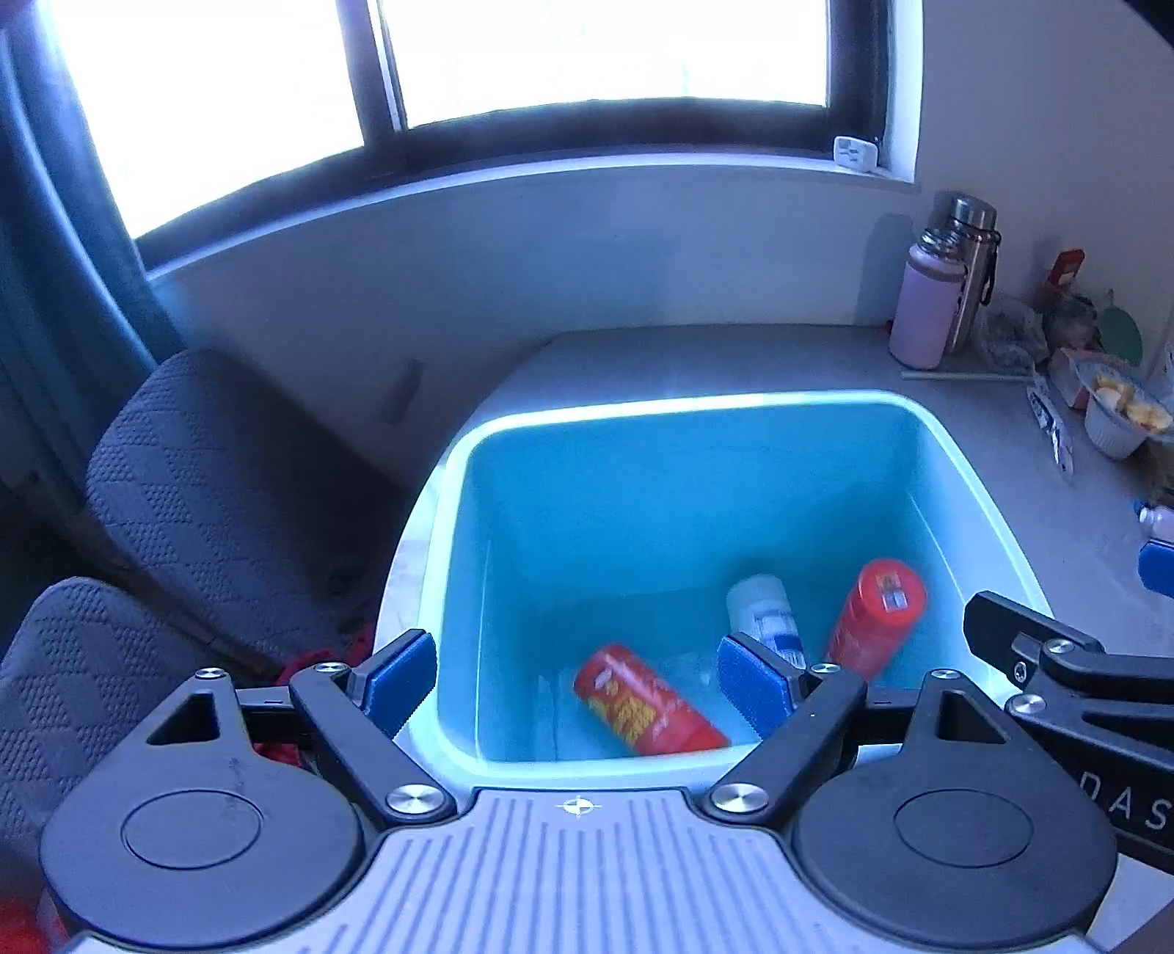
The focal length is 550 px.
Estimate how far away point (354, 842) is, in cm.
4.9
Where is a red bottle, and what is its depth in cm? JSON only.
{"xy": [876, 610], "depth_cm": 31.1}
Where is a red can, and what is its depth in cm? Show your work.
Position in the image: (646, 700)
Edge pixels: (622, 741), (671, 687)
Size in the image = sqrt((671 - 622)^2 + (741 - 687)^2) = 73 px
Physical size ≈ 4.8 cm
Depth = focal length * physical size / size in the image = 550 * 4.8 / 73 = 36.2 cm
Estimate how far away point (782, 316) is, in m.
0.737
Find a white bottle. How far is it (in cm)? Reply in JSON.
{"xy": [764, 612], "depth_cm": 39.2}
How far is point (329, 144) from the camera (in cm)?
64.2
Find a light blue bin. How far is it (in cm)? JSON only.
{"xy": [682, 411], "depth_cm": 34.0}
